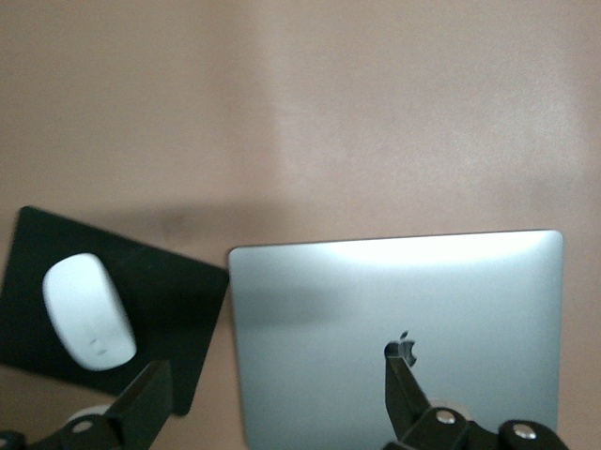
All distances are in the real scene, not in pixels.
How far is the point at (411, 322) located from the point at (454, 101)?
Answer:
~20.4 centimeters.
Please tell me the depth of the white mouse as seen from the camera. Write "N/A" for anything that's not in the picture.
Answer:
~32.6 centimeters.
